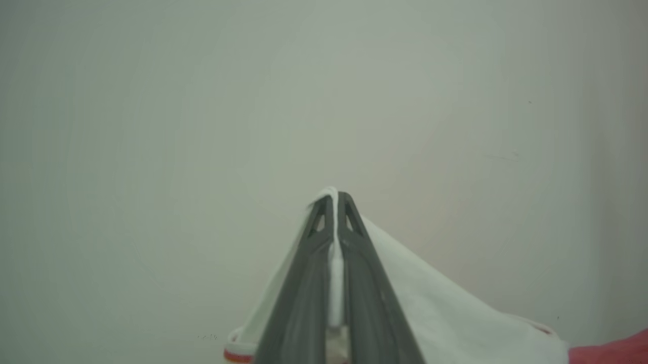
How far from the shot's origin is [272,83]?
380mm

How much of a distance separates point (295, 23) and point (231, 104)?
17.8cm

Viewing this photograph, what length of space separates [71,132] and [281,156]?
0.29m

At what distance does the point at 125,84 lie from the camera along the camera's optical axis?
0.34m

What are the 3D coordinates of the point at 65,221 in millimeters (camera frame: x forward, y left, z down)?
(298, 334, 37)

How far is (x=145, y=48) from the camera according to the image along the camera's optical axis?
0.35 m

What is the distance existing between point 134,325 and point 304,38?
1.490 feet

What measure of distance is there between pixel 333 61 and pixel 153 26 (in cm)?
27.9

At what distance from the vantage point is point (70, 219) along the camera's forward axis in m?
0.30

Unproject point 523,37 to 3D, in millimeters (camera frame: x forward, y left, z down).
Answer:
(463, -392, -307)

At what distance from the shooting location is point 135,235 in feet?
0.86

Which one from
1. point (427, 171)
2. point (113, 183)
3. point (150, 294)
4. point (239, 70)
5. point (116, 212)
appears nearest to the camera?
point (150, 294)

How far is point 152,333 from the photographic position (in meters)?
0.25

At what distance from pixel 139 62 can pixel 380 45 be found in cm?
38.1

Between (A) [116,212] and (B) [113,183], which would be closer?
(A) [116,212]

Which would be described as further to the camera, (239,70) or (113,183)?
(239,70)

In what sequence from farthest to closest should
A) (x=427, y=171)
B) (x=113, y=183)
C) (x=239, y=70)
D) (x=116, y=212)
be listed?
(x=427, y=171)
(x=239, y=70)
(x=113, y=183)
(x=116, y=212)

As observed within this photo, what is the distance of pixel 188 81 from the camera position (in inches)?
14.03

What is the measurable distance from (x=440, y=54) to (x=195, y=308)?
54.8 cm

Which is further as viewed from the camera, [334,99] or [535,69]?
[535,69]

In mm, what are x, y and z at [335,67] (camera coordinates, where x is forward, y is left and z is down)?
(406, -17, -209)

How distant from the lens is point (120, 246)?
250 mm

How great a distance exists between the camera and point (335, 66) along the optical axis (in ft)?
1.33
